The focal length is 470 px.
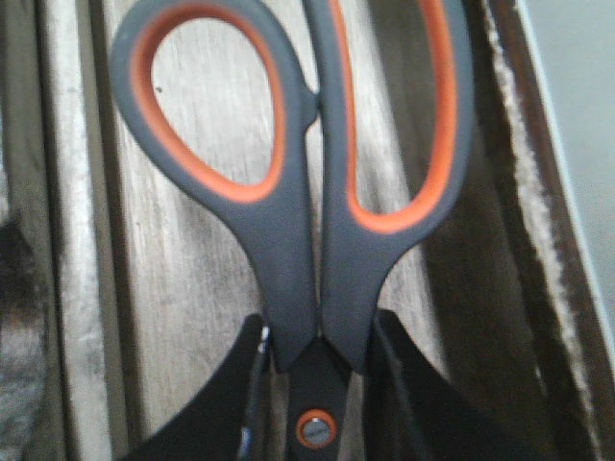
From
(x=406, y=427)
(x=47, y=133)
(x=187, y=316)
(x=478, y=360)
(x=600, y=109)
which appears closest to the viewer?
(x=406, y=427)

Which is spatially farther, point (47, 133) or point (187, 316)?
point (187, 316)

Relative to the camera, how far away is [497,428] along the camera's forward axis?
0.065 metres

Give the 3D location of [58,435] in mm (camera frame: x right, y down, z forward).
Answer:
(-56, 48, 105)

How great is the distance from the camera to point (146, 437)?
148 millimetres

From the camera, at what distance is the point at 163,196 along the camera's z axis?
162 mm

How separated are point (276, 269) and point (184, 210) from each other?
0.079 meters

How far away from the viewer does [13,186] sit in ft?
0.325

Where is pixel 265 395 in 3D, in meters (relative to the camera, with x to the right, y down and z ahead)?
(-0.008, 0.029, 0.079)

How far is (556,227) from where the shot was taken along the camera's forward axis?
0.339ft

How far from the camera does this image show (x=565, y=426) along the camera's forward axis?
100 millimetres

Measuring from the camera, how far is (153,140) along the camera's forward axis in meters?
0.087

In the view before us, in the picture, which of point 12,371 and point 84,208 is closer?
point 12,371

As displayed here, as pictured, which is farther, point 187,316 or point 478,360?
point 478,360

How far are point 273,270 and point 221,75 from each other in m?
0.107

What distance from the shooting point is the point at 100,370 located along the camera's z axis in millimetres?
116

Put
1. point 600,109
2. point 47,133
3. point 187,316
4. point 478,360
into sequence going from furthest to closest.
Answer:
point 478,360 → point 187,316 → point 47,133 → point 600,109

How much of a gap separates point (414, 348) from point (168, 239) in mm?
101

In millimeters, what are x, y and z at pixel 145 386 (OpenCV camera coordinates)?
(-53, 53, 151)

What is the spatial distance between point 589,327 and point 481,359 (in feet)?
0.297

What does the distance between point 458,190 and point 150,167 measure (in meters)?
0.111

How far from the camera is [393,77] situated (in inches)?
7.76
